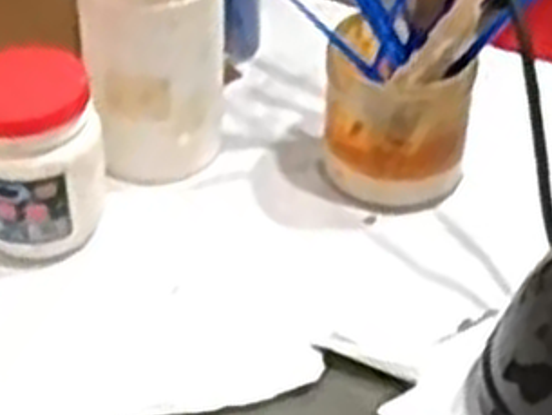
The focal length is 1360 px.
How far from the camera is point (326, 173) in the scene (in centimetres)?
81.9

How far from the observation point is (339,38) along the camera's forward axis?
79.0 cm

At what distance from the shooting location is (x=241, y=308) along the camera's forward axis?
29.22 inches

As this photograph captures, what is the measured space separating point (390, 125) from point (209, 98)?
0.346 ft

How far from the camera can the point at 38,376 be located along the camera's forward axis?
701mm

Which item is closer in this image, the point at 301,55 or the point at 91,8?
the point at 91,8

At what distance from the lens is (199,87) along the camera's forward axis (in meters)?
0.79

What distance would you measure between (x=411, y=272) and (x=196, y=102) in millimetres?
155

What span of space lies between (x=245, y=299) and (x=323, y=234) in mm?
71

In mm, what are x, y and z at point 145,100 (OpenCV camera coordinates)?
(-74, -61, 772)

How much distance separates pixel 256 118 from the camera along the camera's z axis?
86.5 centimetres

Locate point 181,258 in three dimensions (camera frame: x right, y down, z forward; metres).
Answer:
(-0.053, 0.029, 0.771)

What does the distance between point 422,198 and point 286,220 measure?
79 mm

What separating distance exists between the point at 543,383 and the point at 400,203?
0.548ft

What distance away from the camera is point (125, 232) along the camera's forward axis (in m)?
0.78

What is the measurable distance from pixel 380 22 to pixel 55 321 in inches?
10.05

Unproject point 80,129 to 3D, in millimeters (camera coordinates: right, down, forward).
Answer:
(-104, -42, 725)

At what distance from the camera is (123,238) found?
30.67 inches

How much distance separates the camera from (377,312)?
73.9 cm
